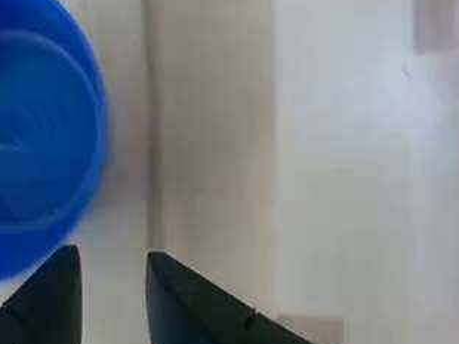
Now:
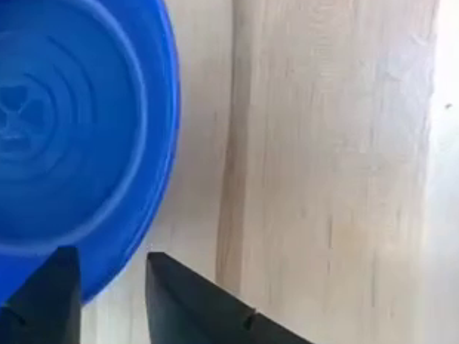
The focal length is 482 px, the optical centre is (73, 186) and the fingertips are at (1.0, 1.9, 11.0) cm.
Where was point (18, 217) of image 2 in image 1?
[14, 205]
